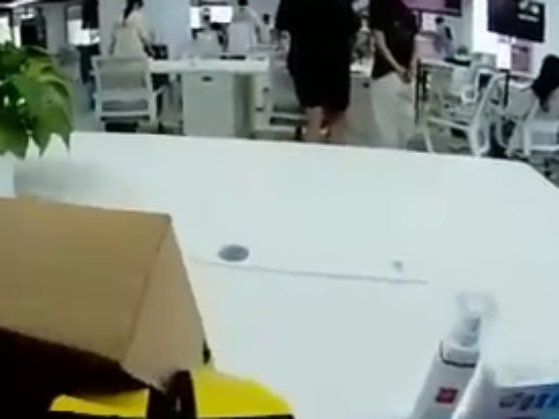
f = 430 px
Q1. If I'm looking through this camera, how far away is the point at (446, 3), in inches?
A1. Depth: 117 inches.

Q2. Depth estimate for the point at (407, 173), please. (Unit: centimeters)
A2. Somewhere near 89 centimeters.

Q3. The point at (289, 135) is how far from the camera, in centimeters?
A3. That's 327 centimeters.

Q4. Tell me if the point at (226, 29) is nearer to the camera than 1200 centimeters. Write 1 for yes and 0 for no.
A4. 1

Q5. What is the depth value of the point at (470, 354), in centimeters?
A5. Looks like 26 centimeters.

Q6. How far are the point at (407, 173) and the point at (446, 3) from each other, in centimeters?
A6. The distance is about 280 centimeters.

